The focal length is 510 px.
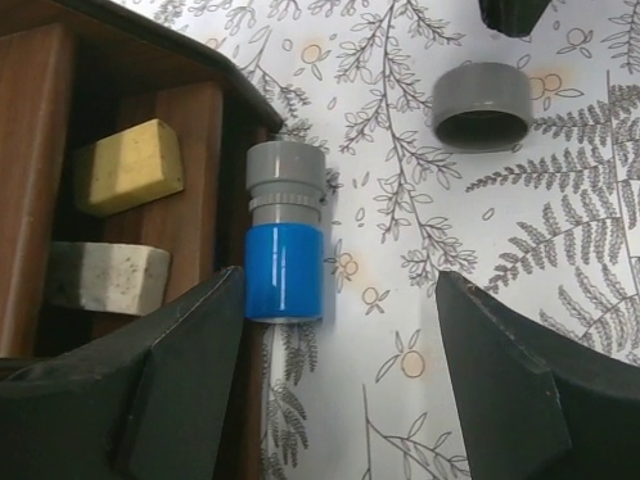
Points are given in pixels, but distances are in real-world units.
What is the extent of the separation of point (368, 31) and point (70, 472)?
0.629 ft

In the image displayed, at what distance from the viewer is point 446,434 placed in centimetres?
16.0

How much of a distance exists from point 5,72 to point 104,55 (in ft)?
0.091

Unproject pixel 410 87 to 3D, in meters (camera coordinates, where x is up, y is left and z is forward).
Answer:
(0.060, -0.036, 0.193)

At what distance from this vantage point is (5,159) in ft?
0.444

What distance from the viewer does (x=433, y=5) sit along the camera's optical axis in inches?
7.80

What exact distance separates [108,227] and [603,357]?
5.86 inches

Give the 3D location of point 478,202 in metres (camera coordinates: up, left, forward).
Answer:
(0.013, -0.055, 0.173)

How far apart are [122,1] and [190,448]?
0.828ft

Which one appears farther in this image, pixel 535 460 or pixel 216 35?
pixel 216 35

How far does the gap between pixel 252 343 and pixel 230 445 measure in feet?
0.114

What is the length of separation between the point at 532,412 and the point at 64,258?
0.458 feet

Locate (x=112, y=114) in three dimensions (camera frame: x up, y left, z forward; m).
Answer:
(0.045, 0.075, 0.183)

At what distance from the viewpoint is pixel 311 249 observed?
0.569ft

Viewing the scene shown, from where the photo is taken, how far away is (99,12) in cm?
14.4

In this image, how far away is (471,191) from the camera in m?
0.175

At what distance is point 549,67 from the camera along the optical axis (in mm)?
174

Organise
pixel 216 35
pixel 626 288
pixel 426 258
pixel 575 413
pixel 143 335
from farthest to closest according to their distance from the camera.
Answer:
1. pixel 216 35
2. pixel 426 258
3. pixel 626 288
4. pixel 143 335
5. pixel 575 413

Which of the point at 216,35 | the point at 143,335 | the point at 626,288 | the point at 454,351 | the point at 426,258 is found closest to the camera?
the point at 143,335

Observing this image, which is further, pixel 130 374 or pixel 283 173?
pixel 283 173

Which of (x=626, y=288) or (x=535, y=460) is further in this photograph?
(x=626, y=288)

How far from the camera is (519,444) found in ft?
0.265

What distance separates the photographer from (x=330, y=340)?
181mm
